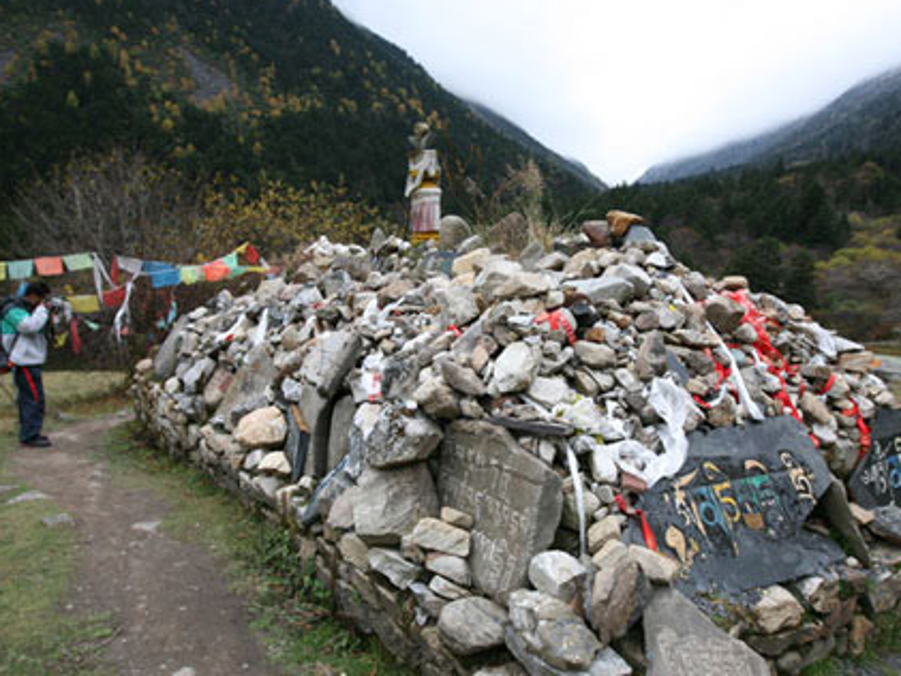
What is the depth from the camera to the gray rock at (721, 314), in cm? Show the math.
Edge pixels: (704, 314), (744, 314)
True size across the view ≈ 27.9 cm
Size in the image = 744 − 704 = 40 px
Focal length ≈ 580 px
Depth = focal length × true size ÷ size in the image = 580 × 27.9 ÷ 40 = 404.6 cm
